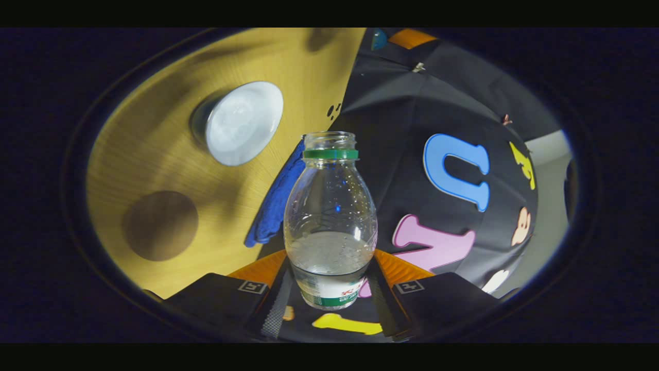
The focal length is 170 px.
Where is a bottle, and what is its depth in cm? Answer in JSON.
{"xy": [330, 219], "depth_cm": 9.6}
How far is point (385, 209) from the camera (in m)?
0.544
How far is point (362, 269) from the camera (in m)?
0.111
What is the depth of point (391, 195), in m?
0.550
